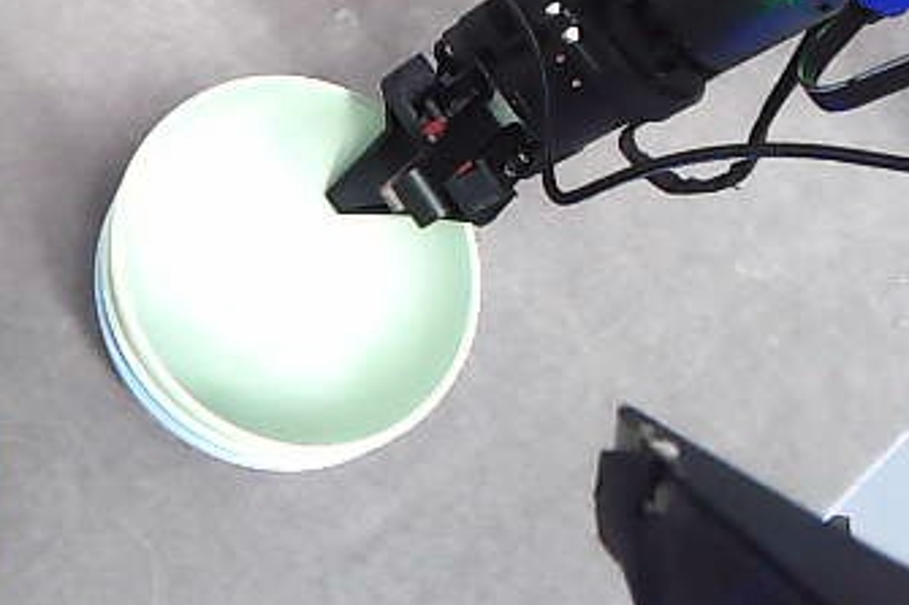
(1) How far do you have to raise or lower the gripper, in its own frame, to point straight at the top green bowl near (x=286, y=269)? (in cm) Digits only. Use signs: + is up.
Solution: -12.1
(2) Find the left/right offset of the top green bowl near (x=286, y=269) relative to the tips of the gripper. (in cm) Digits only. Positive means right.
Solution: -0.5
